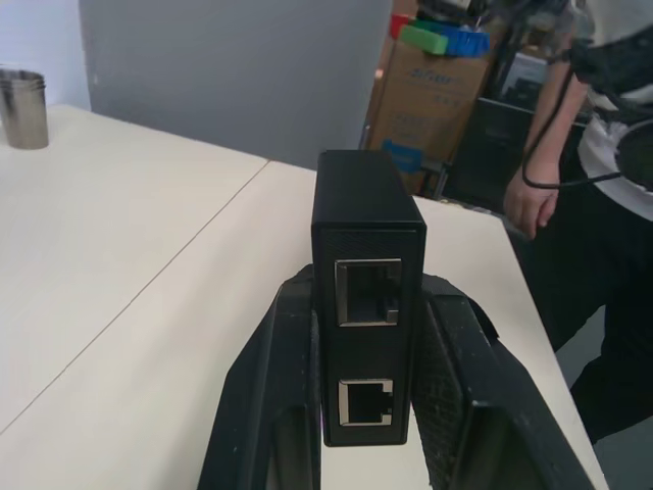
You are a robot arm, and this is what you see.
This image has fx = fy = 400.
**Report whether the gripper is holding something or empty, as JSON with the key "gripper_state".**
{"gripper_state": "holding something"}

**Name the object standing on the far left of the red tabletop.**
The tabletop is white; a metal cup.

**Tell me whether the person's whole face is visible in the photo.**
No, the person's face is not visible.

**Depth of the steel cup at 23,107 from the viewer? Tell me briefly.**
Roughly 21.8 inches.

